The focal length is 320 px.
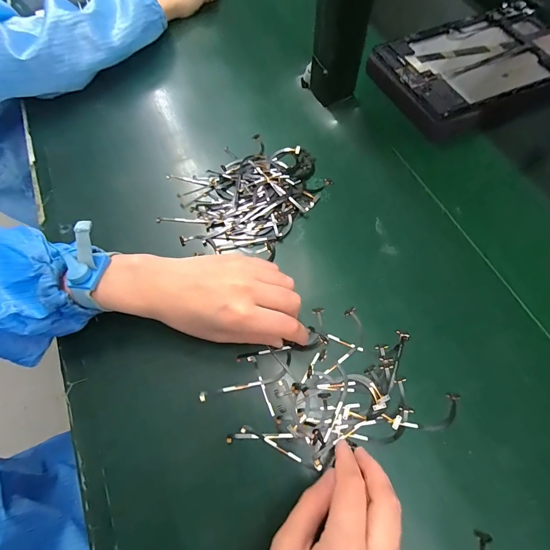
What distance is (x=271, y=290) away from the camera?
0.246 m

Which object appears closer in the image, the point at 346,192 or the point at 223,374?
the point at 223,374

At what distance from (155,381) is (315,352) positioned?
5.48 inches

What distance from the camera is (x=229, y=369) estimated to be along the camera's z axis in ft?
0.895

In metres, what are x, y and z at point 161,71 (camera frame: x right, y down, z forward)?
(-0.158, -0.284, 0.447)

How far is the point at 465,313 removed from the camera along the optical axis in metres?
0.300

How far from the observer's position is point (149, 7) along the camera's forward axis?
0.430 m

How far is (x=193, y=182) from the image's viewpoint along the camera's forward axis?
1.168 feet

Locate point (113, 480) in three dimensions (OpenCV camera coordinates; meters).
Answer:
(-0.121, 0.154, 0.241)

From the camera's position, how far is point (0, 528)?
0.236 meters

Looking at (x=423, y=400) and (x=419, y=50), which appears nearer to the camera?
(x=423, y=400)

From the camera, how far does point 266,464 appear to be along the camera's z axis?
24.5 cm

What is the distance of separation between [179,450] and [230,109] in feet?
1.318

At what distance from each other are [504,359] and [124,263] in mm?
324

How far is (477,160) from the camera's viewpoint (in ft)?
1.225

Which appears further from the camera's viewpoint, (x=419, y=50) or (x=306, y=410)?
(x=419, y=50)

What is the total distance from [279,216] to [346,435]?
210 mm

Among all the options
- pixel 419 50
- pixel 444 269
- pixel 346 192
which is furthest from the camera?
pixel 419 50

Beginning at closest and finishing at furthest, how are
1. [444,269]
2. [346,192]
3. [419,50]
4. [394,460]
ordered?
[394,460] < [444,269] < [346,192] < [419,50]

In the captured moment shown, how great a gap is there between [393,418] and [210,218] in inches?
9.86

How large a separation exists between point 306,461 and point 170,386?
12.5 cm

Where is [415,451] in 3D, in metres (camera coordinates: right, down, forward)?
(0.108, 0.135, 0.246)

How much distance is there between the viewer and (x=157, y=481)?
0.240 metres
